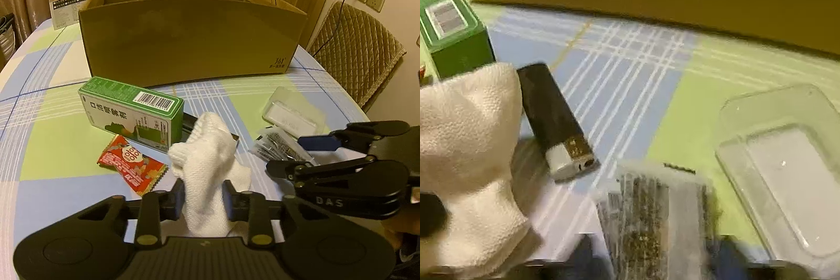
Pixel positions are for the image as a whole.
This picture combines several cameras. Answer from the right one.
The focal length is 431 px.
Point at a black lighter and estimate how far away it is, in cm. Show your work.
Position in the image: (557, 118)
Endpoints: (532, 129), (573, 112)
Size in pixels = sqrt((573 - 532)^2 + (129 - 112)^2) = 44 px
Real size ≈ 2.2 cm
Depth = focal length * real size / size in pixels = 431 * 2.2 / 44 = 21.6 cm
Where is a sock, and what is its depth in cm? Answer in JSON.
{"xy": [451, 135], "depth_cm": 15.3}
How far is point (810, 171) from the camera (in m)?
0.20
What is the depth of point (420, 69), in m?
0.24
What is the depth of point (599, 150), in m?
0.21
